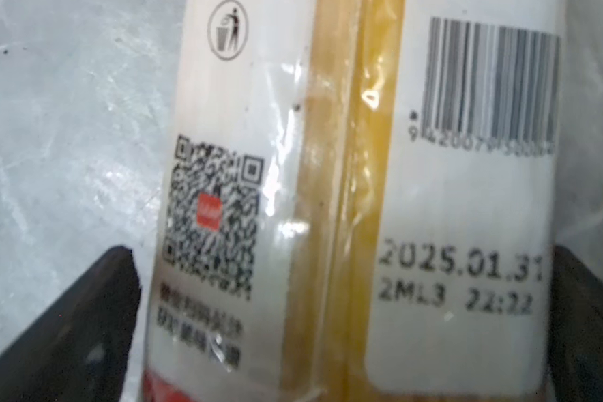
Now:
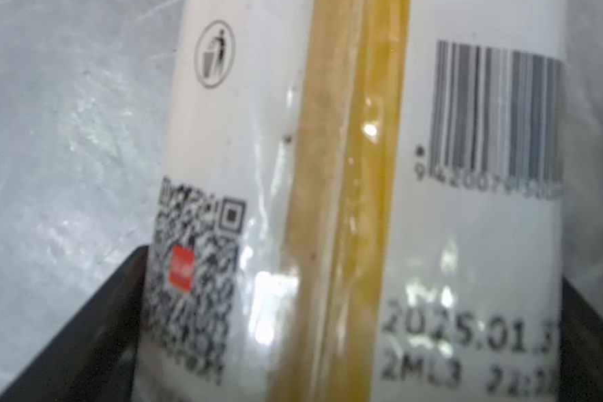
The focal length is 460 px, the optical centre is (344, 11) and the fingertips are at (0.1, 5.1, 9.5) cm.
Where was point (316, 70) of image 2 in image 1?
[322, 46]
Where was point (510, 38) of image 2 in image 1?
[498, 14]
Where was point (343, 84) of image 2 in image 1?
[345, 58]
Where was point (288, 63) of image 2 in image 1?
[296, 40]
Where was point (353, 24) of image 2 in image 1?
[354, 3]
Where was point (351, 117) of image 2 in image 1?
[352, 87]
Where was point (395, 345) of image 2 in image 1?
[390, 273]
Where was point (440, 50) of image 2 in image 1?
[433, 26]
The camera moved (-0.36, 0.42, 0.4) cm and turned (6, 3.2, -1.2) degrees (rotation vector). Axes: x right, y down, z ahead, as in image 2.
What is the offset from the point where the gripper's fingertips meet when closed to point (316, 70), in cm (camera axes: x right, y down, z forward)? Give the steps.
Same point in image 1: (322, 46)
Lens distortion: small, but non-square pixels can throw off triangulation
Depth ~ 7.7 cm
Right of the camera = (x - centre x) * depth / focal length = (316 - 344) * 7.7 / 460 = -0.5 cm
Down from the camera = (y - centre y) * depth / focal length = (70 - 11) * 7.7 / 460 = 1.0 cm
Offset = (right, down, depth) - fingertips = (-0.5, 1.0, 7.7) - (0.1, 5.1, 9.5) = (-0.6, -4.1, -1.8) cm
Would closing now pinch that exact spot? no
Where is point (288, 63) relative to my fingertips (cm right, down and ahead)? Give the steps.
Same point in image 1: (296, 40)
Lens distortion: small, but non-square pixels can throw off triangulation
Depth ~ 7.8 cm
Right of the camera = (x - centre x) * depth / focal length = (288 - 344) * 7.8 / 460 = -0.9 cm
Down from the camera = (y - centre y) * depth / focal length = (63 - 11) * 7.8 / 460 = 0.9 cm
Offset = (right, down, depth) - fingertips = (-0.9, 0.9, 7.8) - (0.1, 5.1, 9.5) = (-1.0, -4.2, -1.7) cm
Would closing now pinch that exact spot? no
